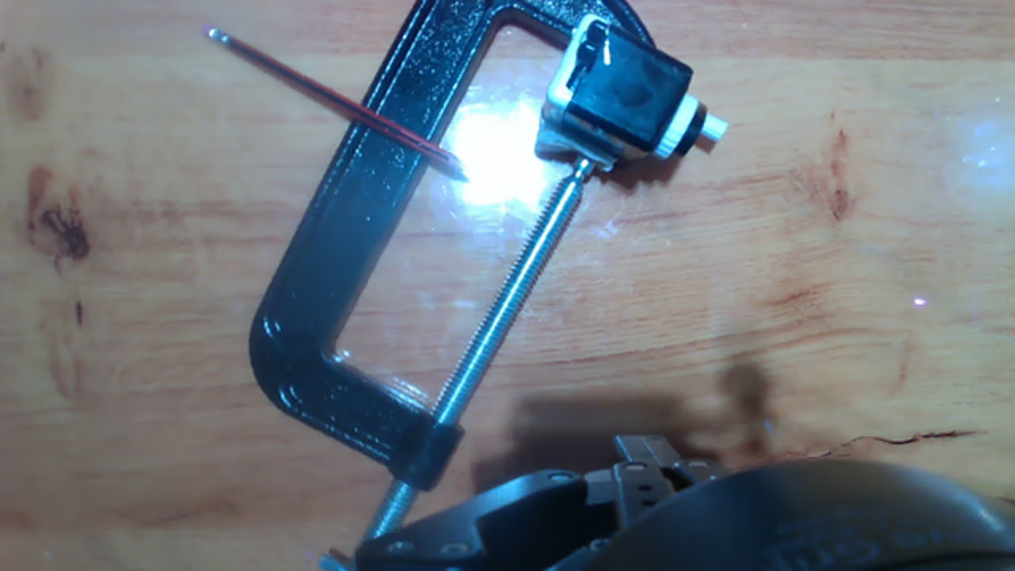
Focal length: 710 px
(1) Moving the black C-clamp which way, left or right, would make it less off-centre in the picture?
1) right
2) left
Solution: 1)
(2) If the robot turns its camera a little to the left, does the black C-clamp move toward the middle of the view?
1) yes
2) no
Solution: 1)
